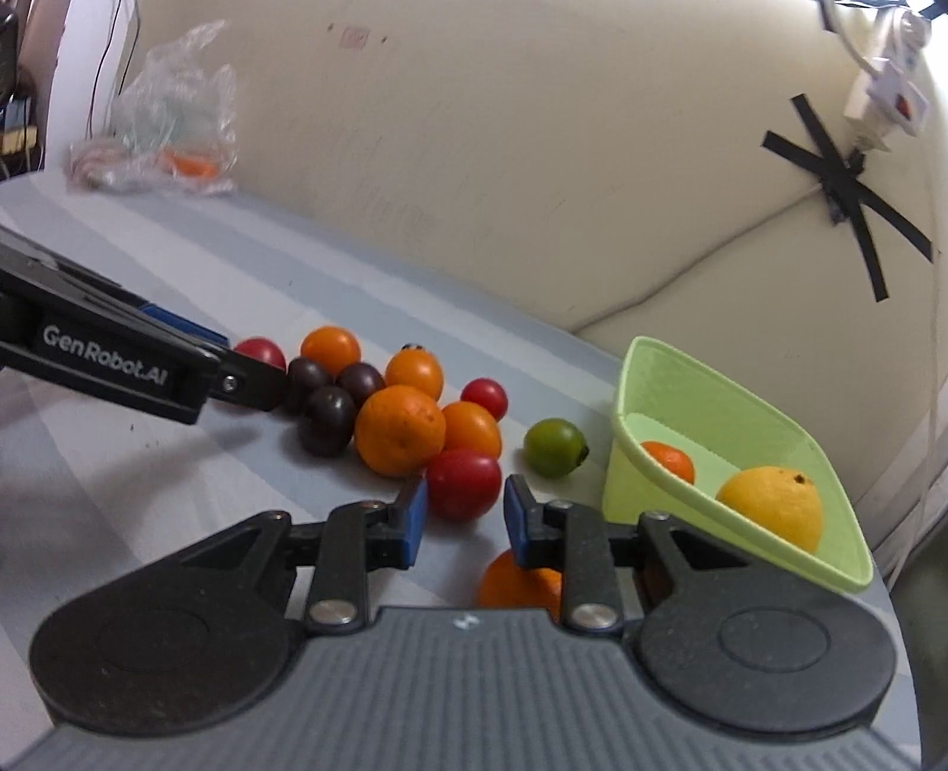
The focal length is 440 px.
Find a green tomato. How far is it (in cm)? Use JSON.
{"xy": [554, 445], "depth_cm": 20.9}
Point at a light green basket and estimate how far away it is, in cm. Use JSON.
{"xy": [673, 400], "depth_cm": 29.9}
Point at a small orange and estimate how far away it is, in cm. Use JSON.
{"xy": [472, 426], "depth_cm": 19.4}
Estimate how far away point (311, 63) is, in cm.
39.4
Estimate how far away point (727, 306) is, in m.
0.360
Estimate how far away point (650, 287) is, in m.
0.382
